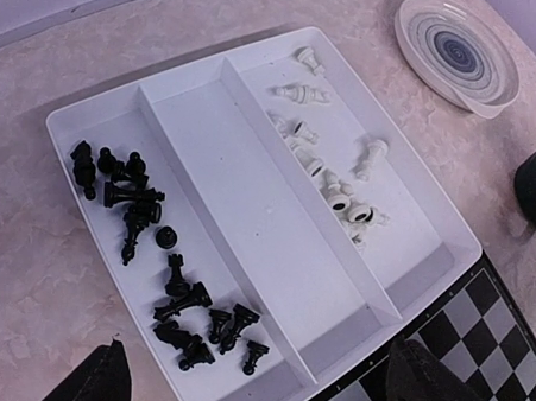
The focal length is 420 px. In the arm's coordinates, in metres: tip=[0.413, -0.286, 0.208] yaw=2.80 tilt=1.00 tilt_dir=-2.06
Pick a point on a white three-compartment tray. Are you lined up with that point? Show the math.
White three-compartment tray: at (265, 243)
Going straight down, the gripper lands at: (196, 376)
Error right in the image ≈ 0.051 m
Error up in the image ≈ 0.101 m
Image right, in the arm's axes = (cos(yaw), sin(yaw)) = (cos(2.80), sin(2.80)) = (-0.942, 0.335)
Image up, in the arm's axes = (-sin(yaw), cos(yaw)) = (-0.335, -0.942)
Move = error right × image right + error up × image up = 0.051 × (-0.942, 0.335) + 0.101 × (-0.335, -0.942) = (-0.082, -0.078) m
Goal = tip + move = (0.413, -0.286) + (-0.082, -0.078) = (0.331, -0.364) m
Length of the move = √((-0.082)² + (-0.078)²) = 0.113 m
Lined up (within 0.02 m)? 0.113 ≥ 0.02, so no
